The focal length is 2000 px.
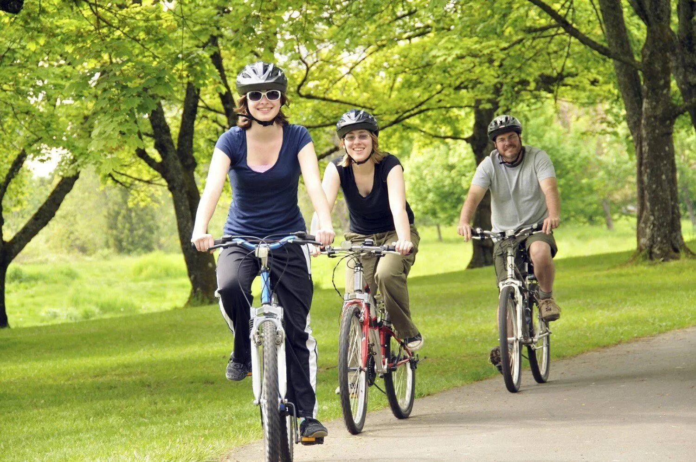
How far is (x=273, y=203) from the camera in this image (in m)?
10.3

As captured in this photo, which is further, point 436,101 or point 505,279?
point 436,101

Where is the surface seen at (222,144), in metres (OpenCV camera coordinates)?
(-0.64, -0.44, 10.22)

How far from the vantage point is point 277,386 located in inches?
375

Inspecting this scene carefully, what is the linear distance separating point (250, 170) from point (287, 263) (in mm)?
520

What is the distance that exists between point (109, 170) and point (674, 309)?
11517 mm

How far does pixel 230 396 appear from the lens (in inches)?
752

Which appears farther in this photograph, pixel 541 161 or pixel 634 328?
pixel 634 328

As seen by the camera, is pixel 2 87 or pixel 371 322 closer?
pixel 371 322

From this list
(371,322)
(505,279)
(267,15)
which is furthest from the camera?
(267,15)

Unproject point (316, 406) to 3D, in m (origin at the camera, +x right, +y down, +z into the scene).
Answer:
(-0.16, 0.92, 10.44)

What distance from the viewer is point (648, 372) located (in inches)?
666

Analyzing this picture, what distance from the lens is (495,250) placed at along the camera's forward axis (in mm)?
15977

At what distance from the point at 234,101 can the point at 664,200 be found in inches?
584

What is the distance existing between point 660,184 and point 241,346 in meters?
31.3

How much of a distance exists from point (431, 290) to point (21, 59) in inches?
561

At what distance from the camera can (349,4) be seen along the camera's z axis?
2820 cm

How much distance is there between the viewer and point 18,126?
3766 centimetres

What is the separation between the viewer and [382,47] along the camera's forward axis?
1833 inches

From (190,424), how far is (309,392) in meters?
4.91

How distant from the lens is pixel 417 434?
12617 mm

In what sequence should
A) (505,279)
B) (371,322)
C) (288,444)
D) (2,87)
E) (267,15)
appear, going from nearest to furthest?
1. (288,444)
2. (371,322)
3. (505,279)
4. (267,15)
5. (2,87)

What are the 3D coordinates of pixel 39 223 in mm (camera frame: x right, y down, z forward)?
(-7105, -171, 46125)
